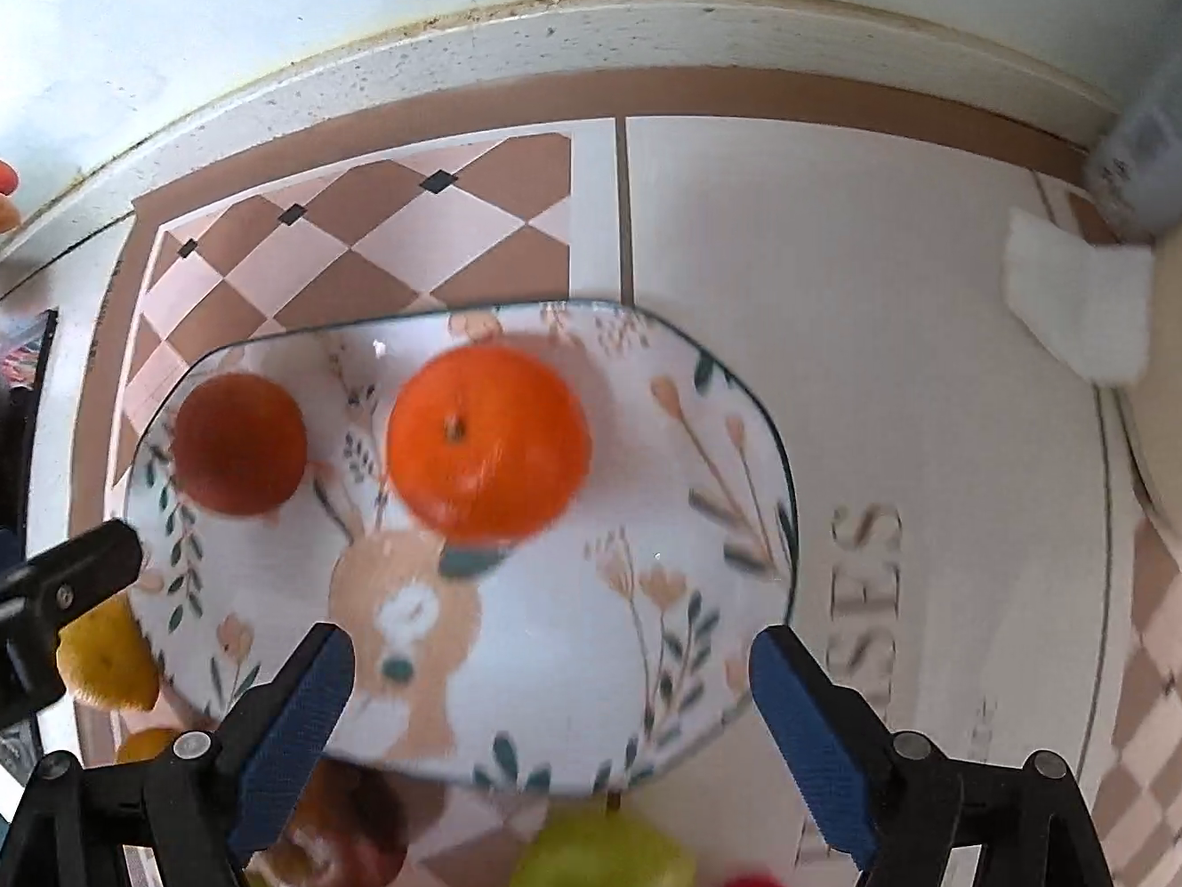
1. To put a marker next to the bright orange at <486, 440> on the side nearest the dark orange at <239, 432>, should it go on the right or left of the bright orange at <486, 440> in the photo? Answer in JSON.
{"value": "left"}
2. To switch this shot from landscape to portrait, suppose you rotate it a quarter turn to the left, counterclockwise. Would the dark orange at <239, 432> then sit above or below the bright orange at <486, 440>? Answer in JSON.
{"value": "below"}
